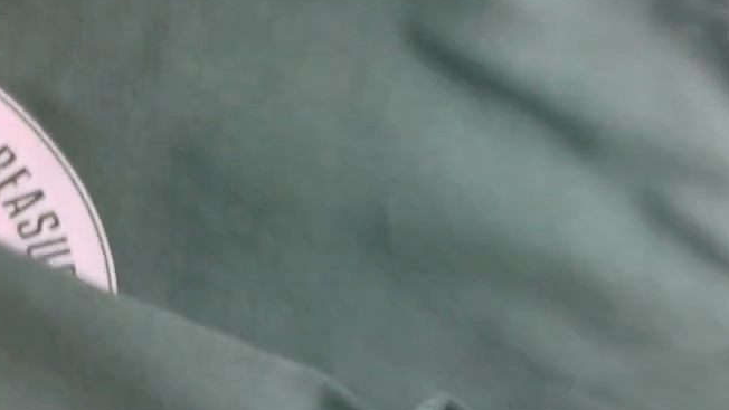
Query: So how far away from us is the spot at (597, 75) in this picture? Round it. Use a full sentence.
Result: In camera coordinates, the spot at (597, 75) has a depth of 0.16 meters.
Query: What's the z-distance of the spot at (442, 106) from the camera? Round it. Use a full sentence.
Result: The spot at (442, 106) appears at a camera distance of 0.16 meters.
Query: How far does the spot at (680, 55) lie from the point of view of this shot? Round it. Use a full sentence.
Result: The estimated depth of the spot at (680, 55) from the camera is 0.16 meters.
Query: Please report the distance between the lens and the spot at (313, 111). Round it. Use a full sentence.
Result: The picture puts the spot at (313, 111) at a depth of 0.16 meters.
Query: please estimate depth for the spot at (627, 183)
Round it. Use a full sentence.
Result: The spot at (627, 183) appears at a camera distance of 0.16 meters.
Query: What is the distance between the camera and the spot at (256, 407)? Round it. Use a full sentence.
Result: The spot at (256, 407) lies at roughly 0.16 meters from the camera.
